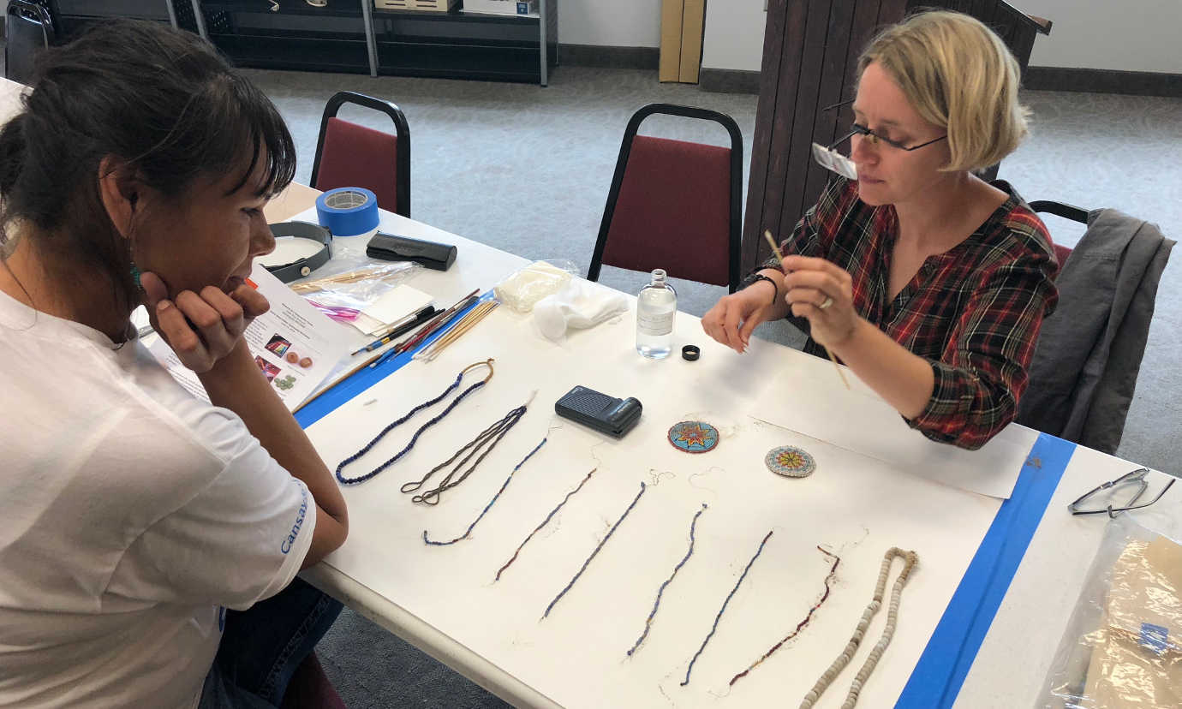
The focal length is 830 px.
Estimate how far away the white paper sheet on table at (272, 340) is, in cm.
149.5
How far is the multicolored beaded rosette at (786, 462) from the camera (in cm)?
128.5
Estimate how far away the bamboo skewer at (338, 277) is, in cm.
174.9
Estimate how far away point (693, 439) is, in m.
1.339
